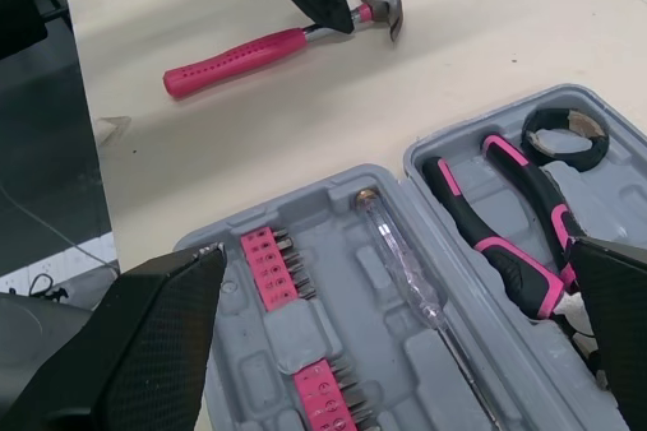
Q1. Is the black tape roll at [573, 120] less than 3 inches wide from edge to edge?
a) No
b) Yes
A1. b)

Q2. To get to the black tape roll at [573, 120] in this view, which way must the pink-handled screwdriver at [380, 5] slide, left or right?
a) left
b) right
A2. b)

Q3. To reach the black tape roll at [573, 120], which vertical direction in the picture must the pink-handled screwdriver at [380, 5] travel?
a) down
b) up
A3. a)

